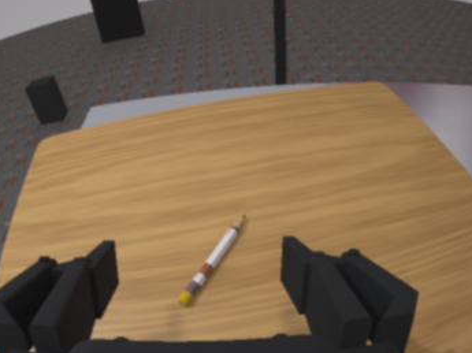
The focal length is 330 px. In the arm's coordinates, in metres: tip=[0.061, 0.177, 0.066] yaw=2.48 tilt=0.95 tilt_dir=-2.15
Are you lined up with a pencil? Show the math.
Pencil: at (210, 264)
Going straight down, the gripper lands at: (217, 339)
Error right in the image ≈ -0.003 m
Error up in the image ≈ 0.060 m
Image right, in the arm's axes = (cos(yaw), sin(yaw)) = (cos(2.48), sin(2.48)) = (-0.789, 0.614)
Image up, in the arm's axes = (-sin(yaw), cos(yaw)) = (-0.614, -0.789)
Move = error right * image right + error up * image up = -0.003 * (-0.789, 0.614) + 0.060 * (-0.614, -0.789) = (-0.034, -0.049) m
Target = tip + move = (0.061, 0.177) + (-0.034, -0.049) = (0.027, 0.128) m
Distance to move = sqrt((-0.034)^2 + (-0.049)^2) = 0.060 m
Lined up (within 0.02 m)? 0.060 >= 0.02, so no
